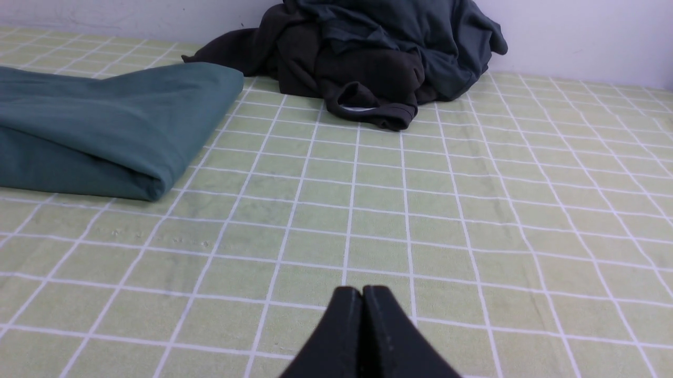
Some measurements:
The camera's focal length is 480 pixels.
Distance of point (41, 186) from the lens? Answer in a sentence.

The camera is separated from point (41, 186) by 39.2 centimetres.

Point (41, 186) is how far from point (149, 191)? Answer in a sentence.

distance from point (149, 191) to point (41, 186) is roughly 9.8 centimetres

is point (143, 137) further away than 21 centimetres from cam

yep

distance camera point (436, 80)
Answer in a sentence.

The distance from the camera to point (436, 80) is 58.5 centimetres.

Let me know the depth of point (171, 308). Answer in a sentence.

Looking through the camera, point (171, 308) is about 28.9 centimetres away.

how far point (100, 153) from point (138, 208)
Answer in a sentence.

The 3D distance between point (100, 153) and point (138, 208) comes to 4.9 centimetres.

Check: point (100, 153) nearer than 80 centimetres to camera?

yep

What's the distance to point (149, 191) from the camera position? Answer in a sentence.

Along the camera's viewing axis, point (149, 191) is 37.4 centimetres out.

